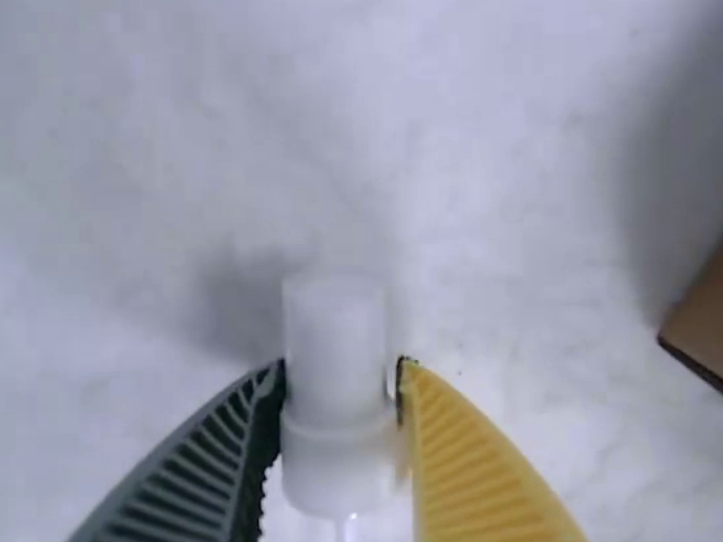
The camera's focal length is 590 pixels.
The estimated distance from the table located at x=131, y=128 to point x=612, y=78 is 8.7 centimetres.
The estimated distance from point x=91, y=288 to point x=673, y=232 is 11.4 centimetres.
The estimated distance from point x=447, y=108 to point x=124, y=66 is 5.7 centimetres.
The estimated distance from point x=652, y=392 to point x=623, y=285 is 2.7 centimetres.
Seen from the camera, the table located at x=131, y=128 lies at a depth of 10.6 centimetres.
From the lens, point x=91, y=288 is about 11.4 centimetres away.
